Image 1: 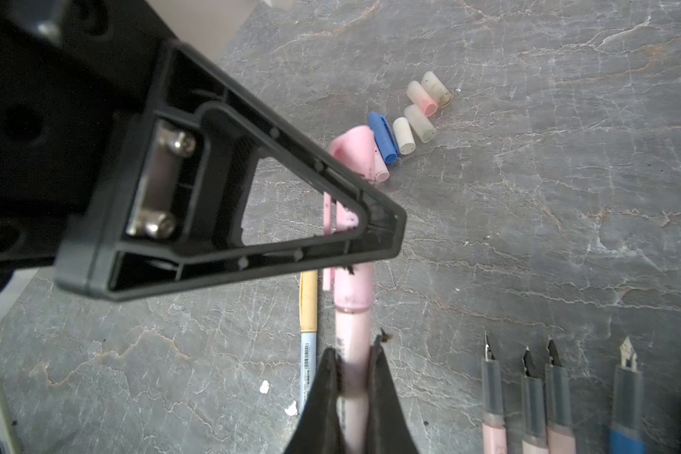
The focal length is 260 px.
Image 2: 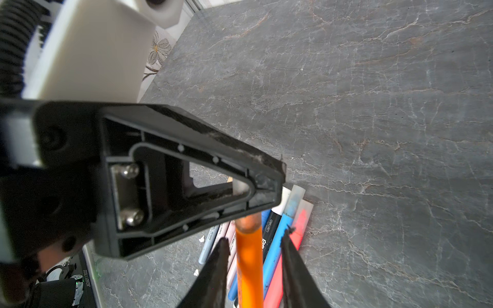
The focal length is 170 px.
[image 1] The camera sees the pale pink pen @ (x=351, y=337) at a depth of 9 cm.
